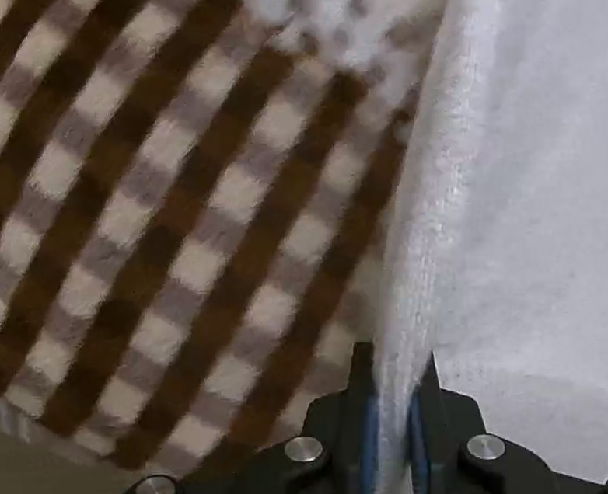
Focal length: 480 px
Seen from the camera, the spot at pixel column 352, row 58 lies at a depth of 19 cm.
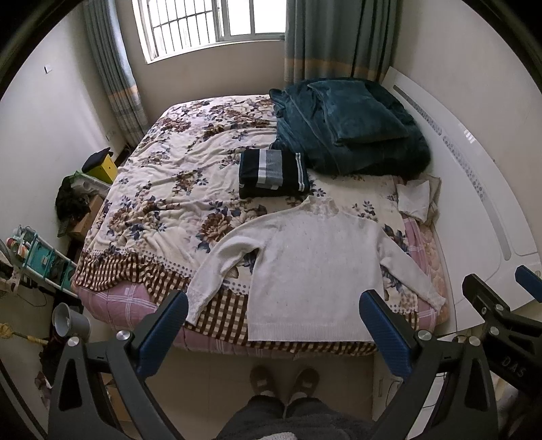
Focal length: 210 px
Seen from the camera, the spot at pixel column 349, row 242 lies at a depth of 79 cm.
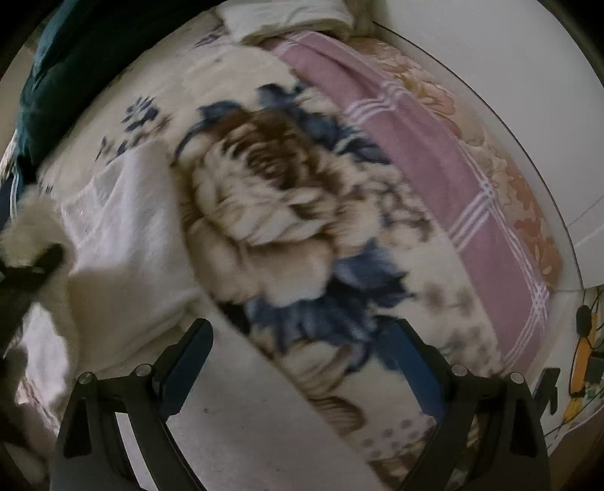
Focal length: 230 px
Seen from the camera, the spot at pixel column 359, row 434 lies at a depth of 12 cm.
